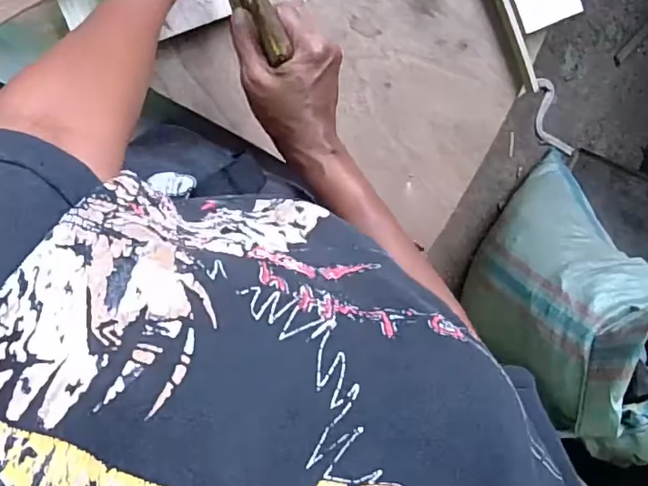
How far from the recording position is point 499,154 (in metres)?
1.50

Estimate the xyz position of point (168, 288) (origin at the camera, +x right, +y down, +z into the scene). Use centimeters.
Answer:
(-4.9, 1.4, 17.0)

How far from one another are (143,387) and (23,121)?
0.14 meters

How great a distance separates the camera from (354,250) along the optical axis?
29.1cm

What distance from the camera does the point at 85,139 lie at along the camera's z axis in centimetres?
22.7

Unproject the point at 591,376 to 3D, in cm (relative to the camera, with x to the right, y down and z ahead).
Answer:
(56.6, 25.1, 103.3)

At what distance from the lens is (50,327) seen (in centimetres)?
15.0

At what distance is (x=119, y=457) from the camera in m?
0.13

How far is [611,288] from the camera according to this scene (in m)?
1.12

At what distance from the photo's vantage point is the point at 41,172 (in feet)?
0.64

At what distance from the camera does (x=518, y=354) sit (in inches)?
48.00

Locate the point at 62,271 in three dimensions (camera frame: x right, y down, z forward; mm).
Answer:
(-83, 9, 164)

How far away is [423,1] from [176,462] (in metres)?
0.49

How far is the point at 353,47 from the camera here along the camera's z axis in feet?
1.64
